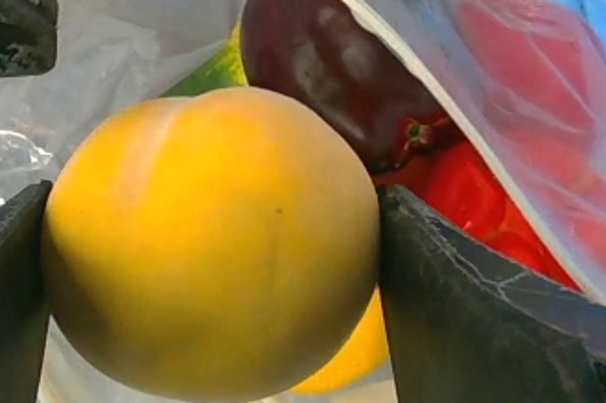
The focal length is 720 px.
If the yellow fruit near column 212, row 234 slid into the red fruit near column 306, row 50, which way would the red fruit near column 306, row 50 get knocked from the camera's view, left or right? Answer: Right
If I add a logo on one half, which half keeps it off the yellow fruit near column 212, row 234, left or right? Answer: Right
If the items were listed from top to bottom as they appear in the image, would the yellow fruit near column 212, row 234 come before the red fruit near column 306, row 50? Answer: No
